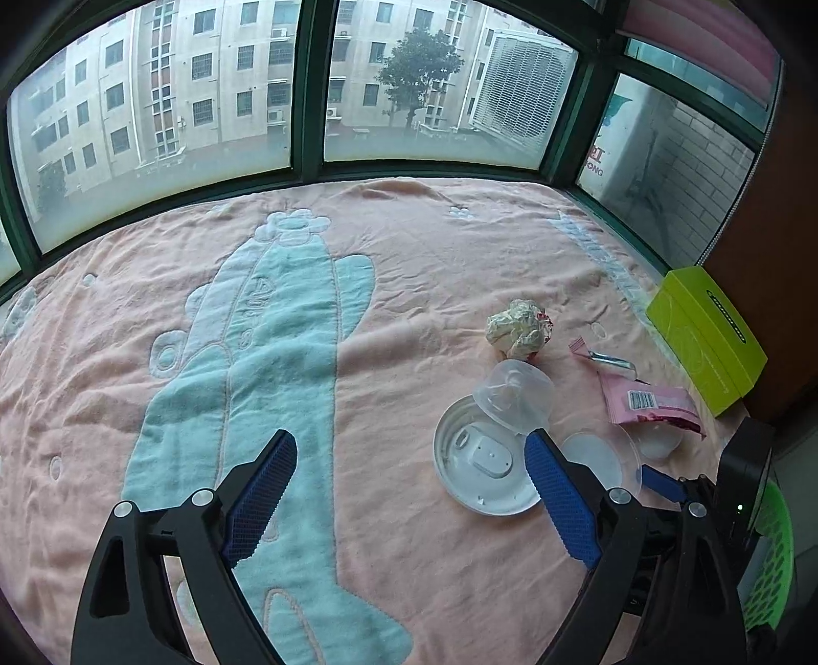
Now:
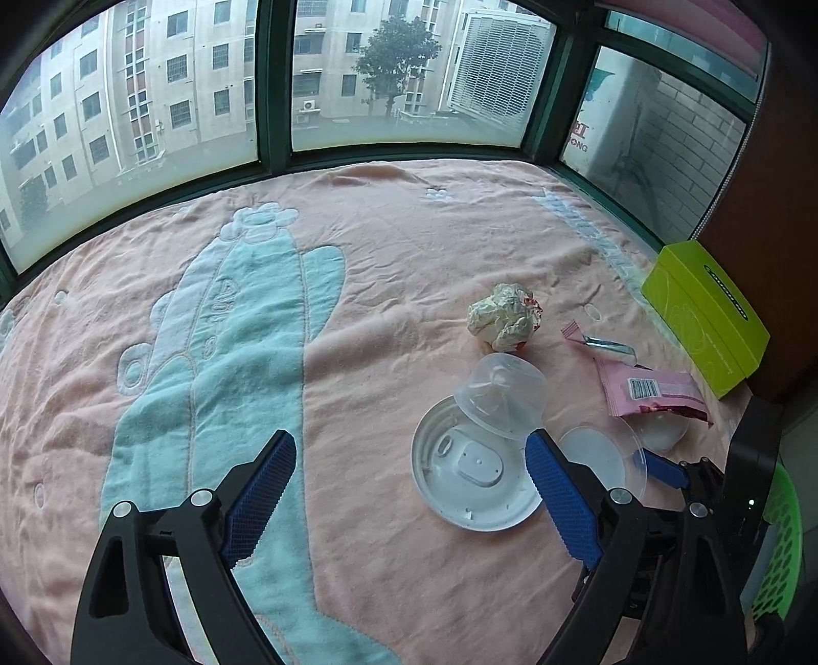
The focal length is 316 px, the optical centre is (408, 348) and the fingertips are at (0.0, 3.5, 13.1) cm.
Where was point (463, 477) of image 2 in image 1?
[477, 467]
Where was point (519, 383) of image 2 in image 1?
[531, 386]
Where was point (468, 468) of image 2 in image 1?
[482, 460]
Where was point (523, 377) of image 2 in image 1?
[534, 381]
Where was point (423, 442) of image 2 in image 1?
[443, 434]
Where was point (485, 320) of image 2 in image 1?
[502, 331]
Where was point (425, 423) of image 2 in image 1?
[445, 418]
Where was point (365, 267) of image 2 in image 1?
[393, 276]
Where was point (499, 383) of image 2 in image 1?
[514, 384]
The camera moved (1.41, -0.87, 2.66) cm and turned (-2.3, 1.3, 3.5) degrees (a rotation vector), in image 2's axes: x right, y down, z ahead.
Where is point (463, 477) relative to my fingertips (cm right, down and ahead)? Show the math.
In image 1: (477, 467)
Lens distortion: small
With the camera's turn undone = (477, 467) rotated by (2.3, -1.3, -3.5) degrees = (475, 448)
Parallax in y = 448 - 477 = -29 px
Pixels from centre = 448 - 348 = 100 px
Depth = (focal length * move down - pixels from centre * move ahead) / parallax = (316 * (-0.87) - 100 * 2.66) / (-29) = (-274.92 - 266) / (-29) = -540.92 / (-29) = 18.7 cm
Right of the camera ≈ 3.5 cm
Down from the camera ≈ 8.2 cm
From the fingertips = (right, down, depth) - fingertips = (3.5, 8.2, 18.7) - (0.0, 3.5, 13.1) = (3.5, 4.7, 5.6) cm
Would the fingertips close on that exact spot? no
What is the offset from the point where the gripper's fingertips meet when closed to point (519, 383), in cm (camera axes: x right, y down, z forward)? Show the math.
In image 1: (531, 386)
Lens distortion: small
With the camera's turn undone = (531, 386) rotated by (2.3, -1.3, -3.5) degrees = (524, 366)
Parallax in y = 366 - 383 = -17 px
Pixels from centre = 366 - 348 = 18 px
Depth = (focal length * move down - pixels from centre * move ahead) / parallax = (316 * (-0.87) - 18 * 2.66) / (-17) = (-274.92 - 47.88) / (-17) = -322.8 / (-17) = 19.0 cm
Right of the camera ≈ 7.1 cm
Down from the camera ≈ 2.2 cm
From the fingertips = (right, down, depth) - fingertips = (7.1, 2.2, 19.0) - (0.0, 3.5, 13.1) = (7.1, -1.3, 5.9) cm
Would the fingertips close on that exact spot? no
